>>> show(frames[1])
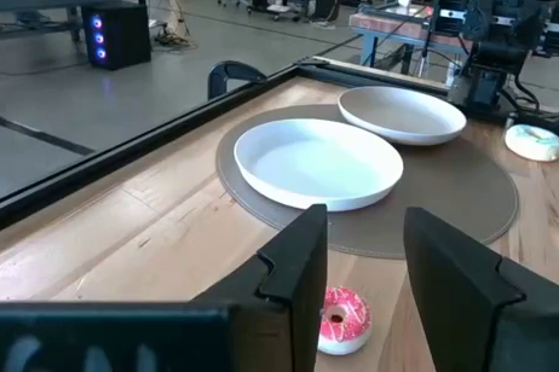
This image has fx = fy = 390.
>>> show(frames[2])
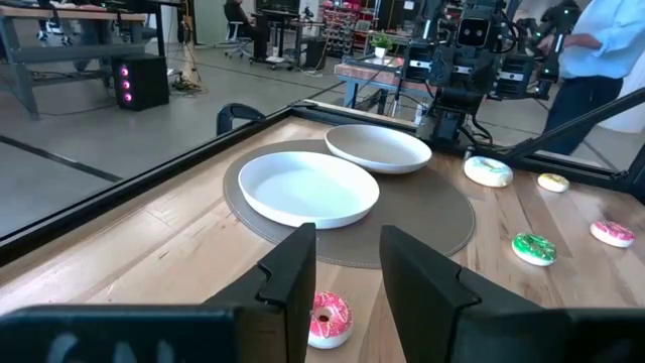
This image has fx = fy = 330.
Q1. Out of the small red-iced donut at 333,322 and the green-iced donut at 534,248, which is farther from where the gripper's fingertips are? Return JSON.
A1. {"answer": "green-iced donut"}

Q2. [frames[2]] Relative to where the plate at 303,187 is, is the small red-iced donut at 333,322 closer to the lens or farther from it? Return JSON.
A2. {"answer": "closer"}

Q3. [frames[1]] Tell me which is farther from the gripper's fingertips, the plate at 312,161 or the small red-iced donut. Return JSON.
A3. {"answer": "plate"}

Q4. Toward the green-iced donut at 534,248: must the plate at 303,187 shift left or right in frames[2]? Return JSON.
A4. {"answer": "right"}

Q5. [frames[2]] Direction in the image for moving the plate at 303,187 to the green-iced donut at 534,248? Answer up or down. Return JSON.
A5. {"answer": "down"}

